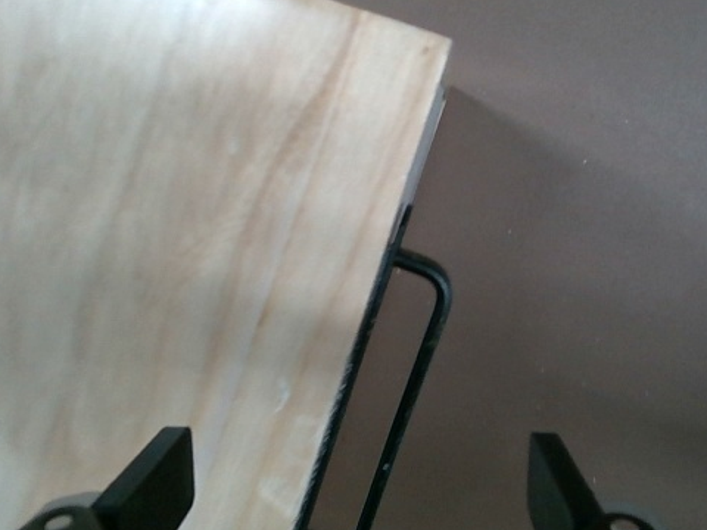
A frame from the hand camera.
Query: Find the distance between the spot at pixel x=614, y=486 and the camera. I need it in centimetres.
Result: 42.4 centimetres
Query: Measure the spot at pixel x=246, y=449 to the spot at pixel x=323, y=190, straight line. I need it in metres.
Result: 0.106 metres
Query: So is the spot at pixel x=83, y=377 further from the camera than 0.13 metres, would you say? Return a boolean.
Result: True
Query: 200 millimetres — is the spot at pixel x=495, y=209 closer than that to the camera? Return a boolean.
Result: False
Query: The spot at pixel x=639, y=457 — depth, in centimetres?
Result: 41.6 centimetres
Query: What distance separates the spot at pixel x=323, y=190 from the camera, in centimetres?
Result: 19.7 centimetres
